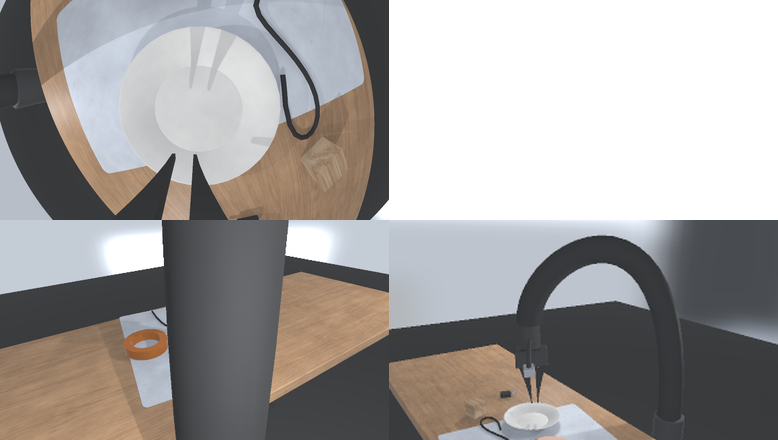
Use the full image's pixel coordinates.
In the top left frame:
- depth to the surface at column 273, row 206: 18.4 centimeters.
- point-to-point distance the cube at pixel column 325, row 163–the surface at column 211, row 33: 18.5 centimeters.
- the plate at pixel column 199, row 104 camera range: 15.8 centimeters.
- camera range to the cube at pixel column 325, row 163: 12.4 centimeters.
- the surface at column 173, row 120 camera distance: 16.4 centimeters.
